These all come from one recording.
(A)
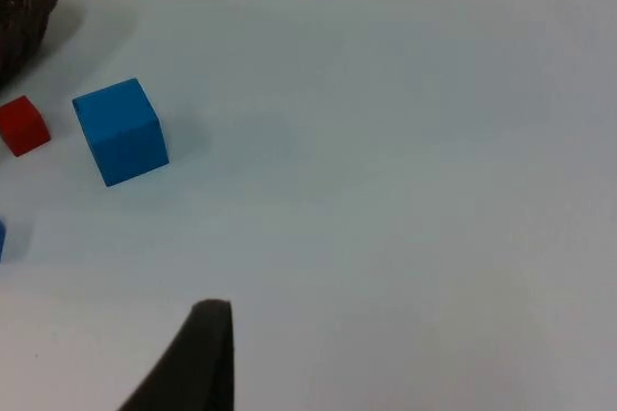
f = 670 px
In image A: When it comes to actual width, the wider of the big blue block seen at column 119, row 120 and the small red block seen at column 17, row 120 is the big blue block.
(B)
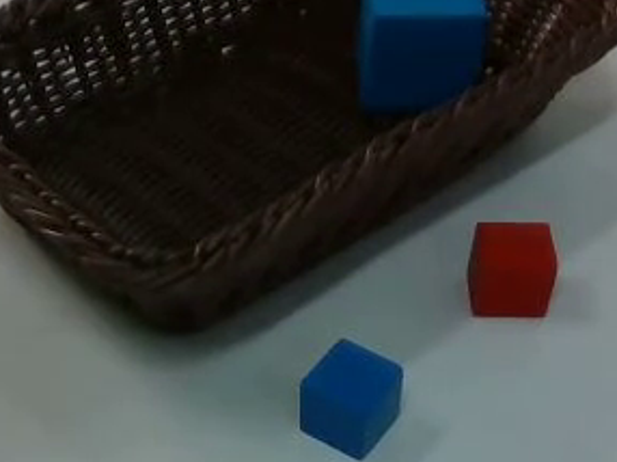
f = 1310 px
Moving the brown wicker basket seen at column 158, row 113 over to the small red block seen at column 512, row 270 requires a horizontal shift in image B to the right.
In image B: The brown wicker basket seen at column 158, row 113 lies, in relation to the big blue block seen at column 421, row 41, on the left side of it in the image.
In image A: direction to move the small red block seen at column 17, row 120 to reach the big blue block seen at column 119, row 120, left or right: right
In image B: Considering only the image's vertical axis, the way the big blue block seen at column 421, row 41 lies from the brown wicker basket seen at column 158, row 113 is up.
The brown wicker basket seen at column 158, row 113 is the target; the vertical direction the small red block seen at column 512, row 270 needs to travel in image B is up.
